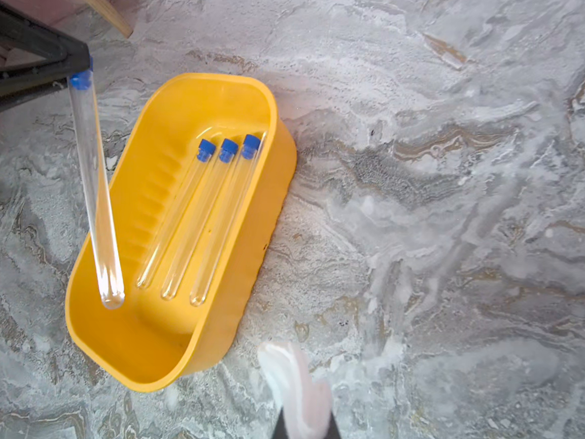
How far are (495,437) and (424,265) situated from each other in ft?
0.349

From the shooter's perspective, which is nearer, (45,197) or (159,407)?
(159,407)

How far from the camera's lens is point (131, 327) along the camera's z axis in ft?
1.092

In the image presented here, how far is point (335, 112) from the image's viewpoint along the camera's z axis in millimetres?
319

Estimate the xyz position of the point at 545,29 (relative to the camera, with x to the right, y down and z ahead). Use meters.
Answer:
(0.191, -0.134, 0.256)

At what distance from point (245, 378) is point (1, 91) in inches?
9.64

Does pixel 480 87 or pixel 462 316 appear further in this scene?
pixel 480 87

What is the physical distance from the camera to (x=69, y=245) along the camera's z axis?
443 millimetres

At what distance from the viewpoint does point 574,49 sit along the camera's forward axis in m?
0.243

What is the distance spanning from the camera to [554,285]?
20.9cm

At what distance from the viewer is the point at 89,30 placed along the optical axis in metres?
0.585

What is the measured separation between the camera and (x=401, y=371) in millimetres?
235

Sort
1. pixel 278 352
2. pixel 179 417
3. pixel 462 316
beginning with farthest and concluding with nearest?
pixel 179 417 → pixel 462 316 → pixel 278 352

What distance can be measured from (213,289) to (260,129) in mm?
167

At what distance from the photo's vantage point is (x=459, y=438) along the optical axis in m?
0.209

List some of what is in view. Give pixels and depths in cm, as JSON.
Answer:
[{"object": "held tube", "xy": [94, 180], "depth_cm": 23.1}, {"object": "yellow tray", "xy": [149, 361], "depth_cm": 28.9}, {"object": "table", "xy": [498, 191], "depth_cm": 23.9}]

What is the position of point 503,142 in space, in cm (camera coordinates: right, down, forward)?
(15.4, -5.2, 24.7)

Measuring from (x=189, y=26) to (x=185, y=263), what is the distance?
12.04 inches
